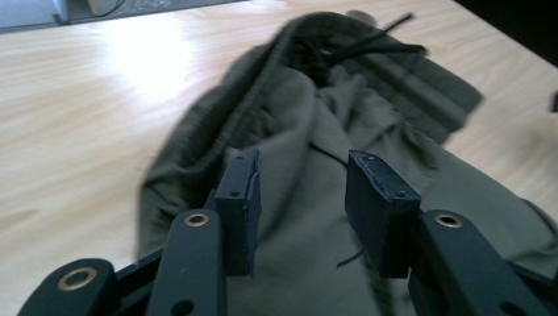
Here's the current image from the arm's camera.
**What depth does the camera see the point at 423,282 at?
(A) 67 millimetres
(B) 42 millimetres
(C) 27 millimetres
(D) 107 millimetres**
(A)

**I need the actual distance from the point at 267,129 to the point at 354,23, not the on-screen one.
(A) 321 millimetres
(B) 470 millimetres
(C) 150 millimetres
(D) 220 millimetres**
(C)

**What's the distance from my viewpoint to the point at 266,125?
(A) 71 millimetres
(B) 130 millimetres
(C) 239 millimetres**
(C)

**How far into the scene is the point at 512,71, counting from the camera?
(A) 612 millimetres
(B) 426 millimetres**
(B)

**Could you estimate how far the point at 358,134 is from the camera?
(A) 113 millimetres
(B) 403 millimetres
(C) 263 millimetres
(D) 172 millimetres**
(C)

